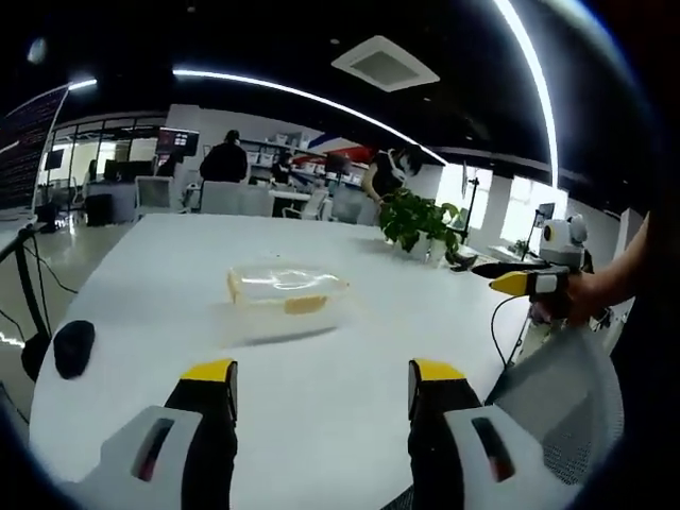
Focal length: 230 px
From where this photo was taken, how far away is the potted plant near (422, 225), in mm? 838 millimeters
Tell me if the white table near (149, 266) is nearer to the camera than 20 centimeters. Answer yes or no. No
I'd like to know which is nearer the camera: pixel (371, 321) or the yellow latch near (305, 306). The yellow latch near (305, 306)
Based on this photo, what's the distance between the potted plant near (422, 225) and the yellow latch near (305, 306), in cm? 69.1 centimeters
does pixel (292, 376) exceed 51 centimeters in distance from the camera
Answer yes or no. No
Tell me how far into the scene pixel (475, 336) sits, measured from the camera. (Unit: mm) 395 millimeters
